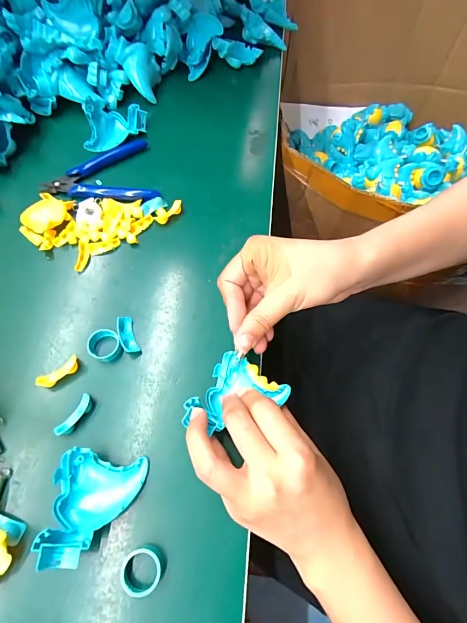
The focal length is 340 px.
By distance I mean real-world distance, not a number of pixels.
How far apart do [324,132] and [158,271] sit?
630mm

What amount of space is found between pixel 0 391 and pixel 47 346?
48 millimetres

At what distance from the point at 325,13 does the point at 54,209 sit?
0.670 m

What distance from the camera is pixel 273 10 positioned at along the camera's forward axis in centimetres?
47.1

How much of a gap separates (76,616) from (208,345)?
0.199 m

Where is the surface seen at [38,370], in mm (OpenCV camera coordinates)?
(-162, 49, 283)

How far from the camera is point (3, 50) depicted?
362 millimetres

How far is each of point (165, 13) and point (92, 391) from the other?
1.418ft

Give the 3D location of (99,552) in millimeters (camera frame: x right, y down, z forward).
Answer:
(-90, 162, 229)

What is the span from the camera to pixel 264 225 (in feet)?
1.153

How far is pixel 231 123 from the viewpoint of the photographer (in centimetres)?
43.5

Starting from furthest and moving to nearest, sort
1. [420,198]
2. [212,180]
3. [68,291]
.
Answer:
[420,198] > [212,180] > [68,291]

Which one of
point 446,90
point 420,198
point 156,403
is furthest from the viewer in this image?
point 446,90

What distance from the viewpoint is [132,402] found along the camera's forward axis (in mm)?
275

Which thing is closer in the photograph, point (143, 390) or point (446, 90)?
point (143, 390)

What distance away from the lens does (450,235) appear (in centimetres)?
27.4

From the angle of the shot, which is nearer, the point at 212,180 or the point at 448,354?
the point at 448,354

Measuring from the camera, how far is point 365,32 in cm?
71.1

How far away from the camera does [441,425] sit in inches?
10.64

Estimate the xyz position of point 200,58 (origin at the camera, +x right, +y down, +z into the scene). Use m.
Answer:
(-0.042, -0.319, 0.430)

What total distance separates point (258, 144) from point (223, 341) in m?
0.254

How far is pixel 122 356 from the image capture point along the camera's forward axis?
288 mm

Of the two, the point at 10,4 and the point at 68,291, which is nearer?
the point at 68,291
